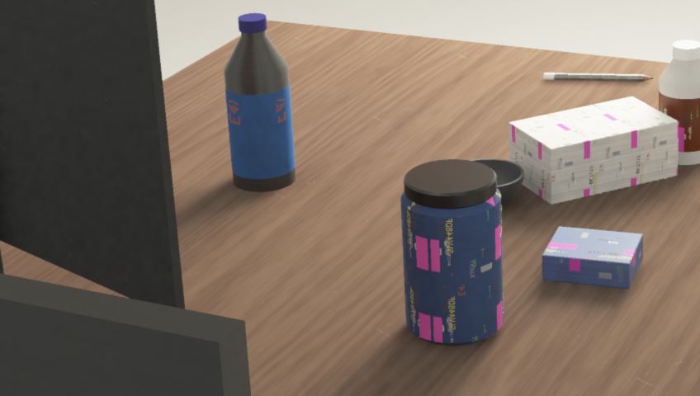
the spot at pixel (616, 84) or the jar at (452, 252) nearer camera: jar at (452, 252)
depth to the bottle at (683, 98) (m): 1.86
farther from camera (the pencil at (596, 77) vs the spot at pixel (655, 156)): pencil at (596, 77)
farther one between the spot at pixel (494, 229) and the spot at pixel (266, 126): spot at pixel (266, 126)
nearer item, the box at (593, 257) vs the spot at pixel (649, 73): box at (593, 257)
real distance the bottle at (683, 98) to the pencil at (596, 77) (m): 0.30
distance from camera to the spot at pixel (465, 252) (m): 1.50
